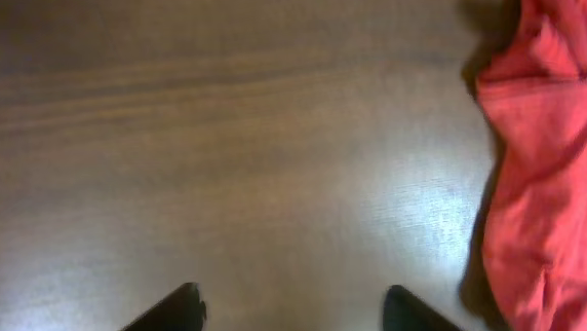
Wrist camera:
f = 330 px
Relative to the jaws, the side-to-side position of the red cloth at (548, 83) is 17 centimeters right.
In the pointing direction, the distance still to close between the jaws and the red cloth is 15 centimeters.
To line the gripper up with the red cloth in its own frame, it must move 4 centimeters up.
